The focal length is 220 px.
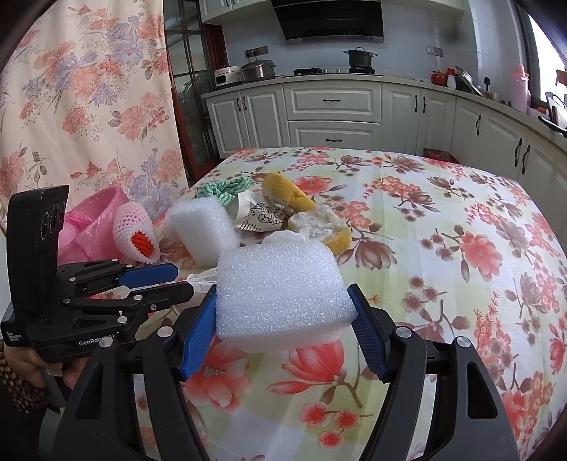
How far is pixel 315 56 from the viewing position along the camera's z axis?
1.538m

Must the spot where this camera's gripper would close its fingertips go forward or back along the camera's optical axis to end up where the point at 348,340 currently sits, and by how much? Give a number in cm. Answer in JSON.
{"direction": "forward", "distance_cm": 3.7}

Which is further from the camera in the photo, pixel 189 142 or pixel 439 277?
pixel 189 142

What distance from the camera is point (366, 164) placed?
406 millimetres

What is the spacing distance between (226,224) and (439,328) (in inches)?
9.61

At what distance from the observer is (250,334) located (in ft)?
0.303

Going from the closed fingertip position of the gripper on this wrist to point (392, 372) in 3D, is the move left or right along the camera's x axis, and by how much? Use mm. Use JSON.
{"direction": "right", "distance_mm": 36}

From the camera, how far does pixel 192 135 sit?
6.298 ft

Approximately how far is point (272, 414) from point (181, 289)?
12.4 centimetres

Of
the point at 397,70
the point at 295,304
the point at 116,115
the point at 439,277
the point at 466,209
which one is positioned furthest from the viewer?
the point at 397,70

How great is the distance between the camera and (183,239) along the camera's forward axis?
224 mm

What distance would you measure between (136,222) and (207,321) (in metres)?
0.221

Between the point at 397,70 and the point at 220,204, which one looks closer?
the point at 220,204

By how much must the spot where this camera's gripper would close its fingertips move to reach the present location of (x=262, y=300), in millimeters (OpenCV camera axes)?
(-12, -5, -28)

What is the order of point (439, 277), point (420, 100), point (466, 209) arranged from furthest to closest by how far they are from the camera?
1. point (420, 100)
2. point (466, 209)
3. point (439, 277)

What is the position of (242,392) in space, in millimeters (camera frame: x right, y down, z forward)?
(-35, 129, 142)

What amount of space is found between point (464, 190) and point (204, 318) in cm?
45.4

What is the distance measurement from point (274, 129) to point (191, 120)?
0.920 metres

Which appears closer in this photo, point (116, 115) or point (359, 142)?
point (116, 115)

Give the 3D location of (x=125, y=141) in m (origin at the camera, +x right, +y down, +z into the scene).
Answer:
(-0.483, -0.282, 0.490)

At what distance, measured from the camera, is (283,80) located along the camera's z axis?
4.507ft

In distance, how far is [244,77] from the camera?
5.053 ft

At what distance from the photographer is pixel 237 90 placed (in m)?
1.534

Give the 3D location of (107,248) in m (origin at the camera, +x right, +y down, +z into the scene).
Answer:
(-0.291, 0.023, 0.272)

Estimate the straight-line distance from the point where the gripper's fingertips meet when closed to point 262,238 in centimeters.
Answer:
15.7

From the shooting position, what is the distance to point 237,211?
0.823 ft

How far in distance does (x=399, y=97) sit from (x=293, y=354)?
1.681 m
